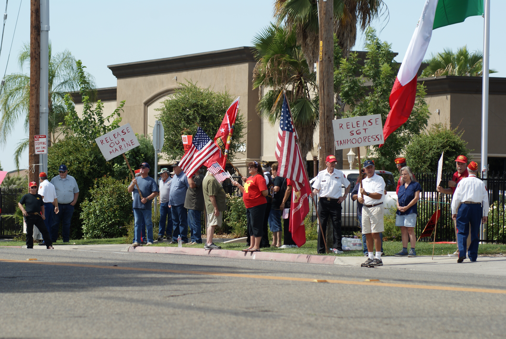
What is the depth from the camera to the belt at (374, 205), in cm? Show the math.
Opposite edges: (363, 205), (383, 203)
Real size across the line of sight ≈ 33.1 cm
Size in pixels = √((383 − 363)² + (205 − 203)²) = 20 px
Focal length ≈ 2530 px
Distance from the camera = focal length × real size ÷ size in pixels = 2530 × 33.1 ÷ 20 = 4187.1 cm
